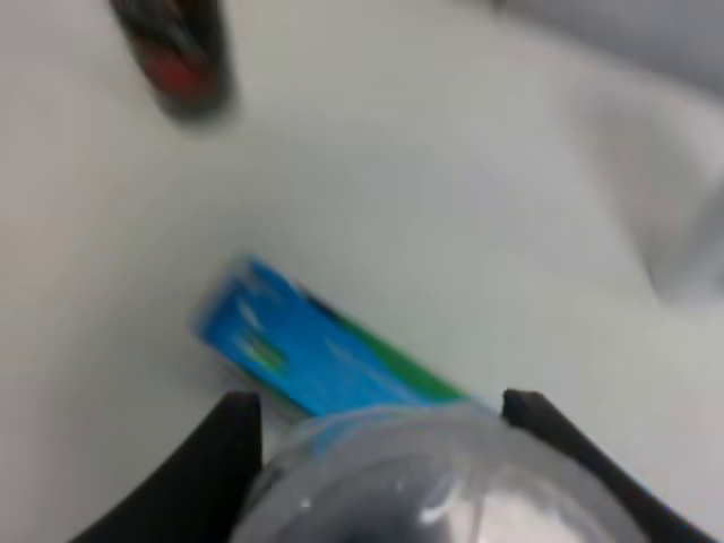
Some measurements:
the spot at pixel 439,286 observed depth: 15.2 inches.
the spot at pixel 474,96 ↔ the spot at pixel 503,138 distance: 1.4 inches.
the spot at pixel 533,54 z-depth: 18.4 inches.
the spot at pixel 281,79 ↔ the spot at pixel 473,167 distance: 5.4 inches.
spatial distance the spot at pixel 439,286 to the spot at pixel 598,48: 8.9 inches.
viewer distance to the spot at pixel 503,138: 17.1 inches.
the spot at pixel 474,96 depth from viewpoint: 17.7 inches.
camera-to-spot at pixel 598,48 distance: 19.0 inches.
